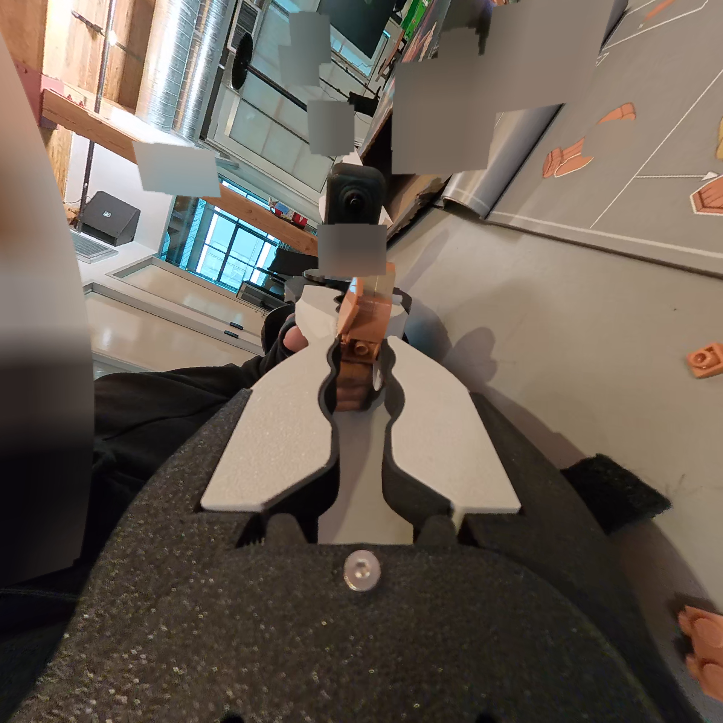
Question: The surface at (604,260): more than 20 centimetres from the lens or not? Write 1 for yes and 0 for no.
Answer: 0

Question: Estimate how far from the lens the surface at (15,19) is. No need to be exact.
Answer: ~2.04 metres

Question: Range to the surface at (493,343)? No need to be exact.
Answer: ~0.18 metres

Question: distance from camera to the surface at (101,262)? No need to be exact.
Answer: ~3.24 metres

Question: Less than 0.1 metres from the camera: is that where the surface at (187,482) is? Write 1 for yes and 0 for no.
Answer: 1

